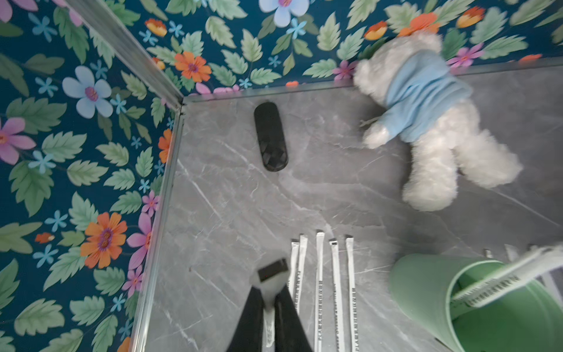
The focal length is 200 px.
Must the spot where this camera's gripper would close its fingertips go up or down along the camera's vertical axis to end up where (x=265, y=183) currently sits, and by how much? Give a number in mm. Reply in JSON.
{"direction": "up", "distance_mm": 36}

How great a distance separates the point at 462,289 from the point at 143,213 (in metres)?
0.62

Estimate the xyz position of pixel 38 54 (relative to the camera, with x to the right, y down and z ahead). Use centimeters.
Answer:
(-37.0, -18.3, 31.1)

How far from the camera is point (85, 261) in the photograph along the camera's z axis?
0.38 meters

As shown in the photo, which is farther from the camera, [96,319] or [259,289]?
[96,319]

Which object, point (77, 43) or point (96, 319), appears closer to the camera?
point (77, 43)

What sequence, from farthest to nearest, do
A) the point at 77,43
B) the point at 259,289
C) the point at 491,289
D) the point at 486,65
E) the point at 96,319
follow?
the point at 486,65, the point at 96,319, the point at 77,43, the point at 491,289, the point at 259,289

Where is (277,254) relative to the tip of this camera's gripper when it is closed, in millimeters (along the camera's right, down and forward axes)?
(11, 96, 305)

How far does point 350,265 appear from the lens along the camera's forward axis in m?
0.37

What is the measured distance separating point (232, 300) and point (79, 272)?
29.0cm

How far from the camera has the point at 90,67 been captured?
15.11 inches

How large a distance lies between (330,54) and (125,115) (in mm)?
483

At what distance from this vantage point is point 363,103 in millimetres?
451

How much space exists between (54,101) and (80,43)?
122mm

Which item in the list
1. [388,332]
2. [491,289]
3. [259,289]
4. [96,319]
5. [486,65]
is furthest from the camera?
[486,65]

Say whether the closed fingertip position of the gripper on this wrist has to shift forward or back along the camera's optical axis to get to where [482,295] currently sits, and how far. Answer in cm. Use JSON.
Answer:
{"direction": "forward", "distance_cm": 13.3}

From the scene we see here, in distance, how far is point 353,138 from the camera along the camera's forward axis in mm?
434

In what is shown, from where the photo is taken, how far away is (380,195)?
1.287 feet

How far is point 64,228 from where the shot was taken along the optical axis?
0.35m

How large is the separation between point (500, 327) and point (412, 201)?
17.4 centimetres

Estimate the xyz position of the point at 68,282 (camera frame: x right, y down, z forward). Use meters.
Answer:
(-0.364, 0.176, 0.351)

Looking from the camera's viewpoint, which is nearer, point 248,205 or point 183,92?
point 248,205

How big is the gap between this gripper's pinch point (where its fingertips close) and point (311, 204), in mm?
329

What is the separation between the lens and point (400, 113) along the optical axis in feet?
1.14

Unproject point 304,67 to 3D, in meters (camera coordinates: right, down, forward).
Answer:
(0.076, -0.241, 0.461)

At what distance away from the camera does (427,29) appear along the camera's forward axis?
37.1 cm

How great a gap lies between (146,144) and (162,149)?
0.05 meters
